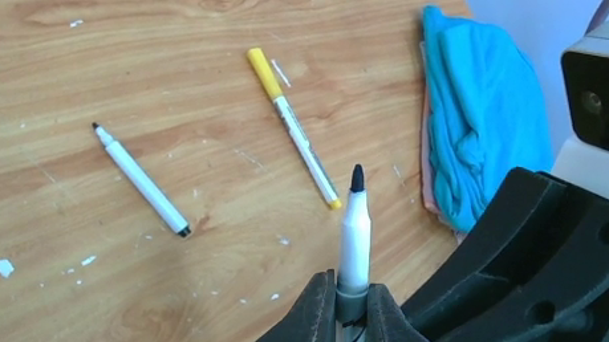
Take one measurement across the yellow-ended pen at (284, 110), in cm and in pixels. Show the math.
Real size ≈ 14.1 cm
Edge pixels: (252, 49), (336, 209)
Size in pixels = √((336 - 252)² + (209 - 49)²) = 181 px
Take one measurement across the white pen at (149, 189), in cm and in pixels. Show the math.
Real size ≈ 8.6 cm
Edge pixels: (93, 123), (187, 235)
Size in pixels = √((187 - 93)² + (235 - 123)²) = 146 px
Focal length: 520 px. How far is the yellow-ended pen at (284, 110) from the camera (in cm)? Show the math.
Depth = focal length × real size / size in pixels = 520 × 14.1 / 181 = 40.5 cm
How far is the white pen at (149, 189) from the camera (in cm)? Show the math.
Depth = focal length × real size / size in pixels = 520 × 8.6 / 146 = 30.6 cm
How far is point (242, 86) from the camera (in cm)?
39.8
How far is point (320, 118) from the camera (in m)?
0.447
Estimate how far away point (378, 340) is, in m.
0.098
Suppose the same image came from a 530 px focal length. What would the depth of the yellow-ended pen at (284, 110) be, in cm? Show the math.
Depth = focal length × real size / size in pixels = 530 × 14.1 / 181 = 41.3 cm
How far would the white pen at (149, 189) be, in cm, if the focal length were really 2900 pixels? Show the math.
Depth = focal length × real size / size in pixels = 2900 × 8.6 / 146 = 170.8 cm
